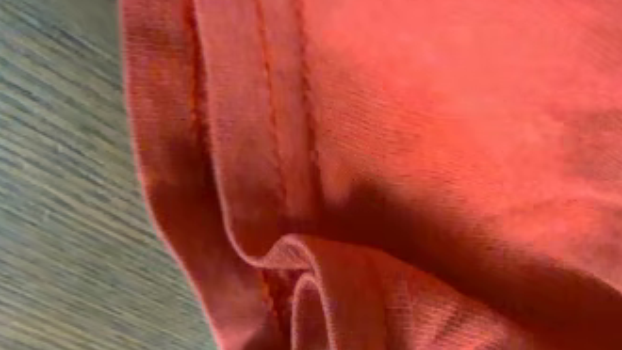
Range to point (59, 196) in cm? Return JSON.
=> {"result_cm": 10.8}
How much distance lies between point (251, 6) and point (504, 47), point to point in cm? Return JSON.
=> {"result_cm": 4.0}
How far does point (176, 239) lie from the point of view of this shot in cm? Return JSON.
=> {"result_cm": 10.6}
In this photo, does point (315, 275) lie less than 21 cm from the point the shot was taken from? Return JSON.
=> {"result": true}
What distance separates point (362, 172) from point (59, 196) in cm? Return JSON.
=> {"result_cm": 5.1}
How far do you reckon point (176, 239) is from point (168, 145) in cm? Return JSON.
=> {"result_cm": 1.6}
